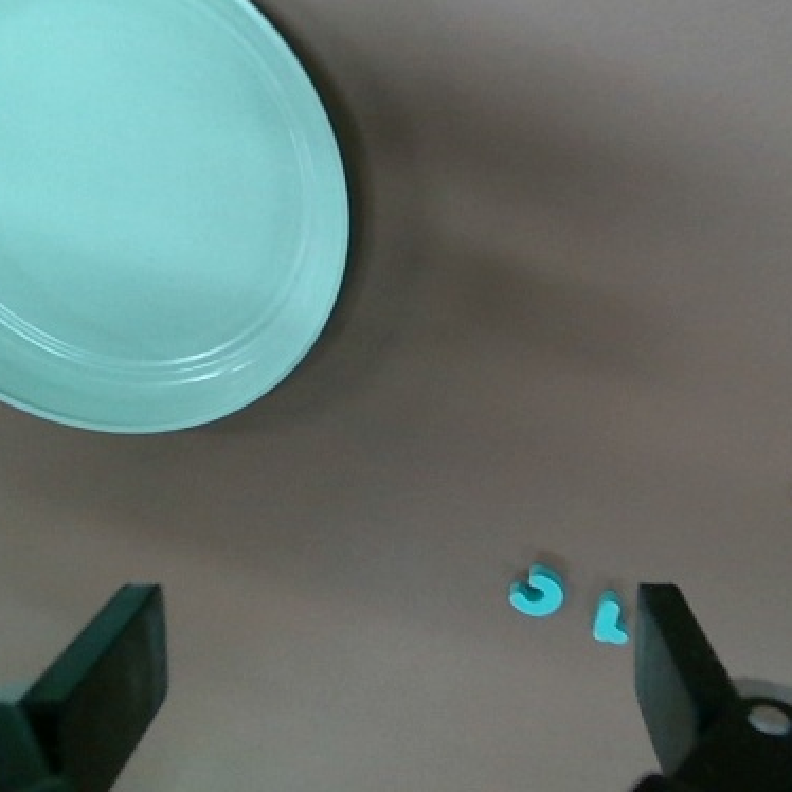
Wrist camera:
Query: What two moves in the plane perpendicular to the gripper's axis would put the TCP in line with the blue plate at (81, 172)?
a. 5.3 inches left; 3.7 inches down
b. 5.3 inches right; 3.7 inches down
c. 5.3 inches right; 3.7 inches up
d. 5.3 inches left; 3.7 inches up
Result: d.
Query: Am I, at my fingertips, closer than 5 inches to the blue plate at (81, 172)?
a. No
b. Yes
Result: a.
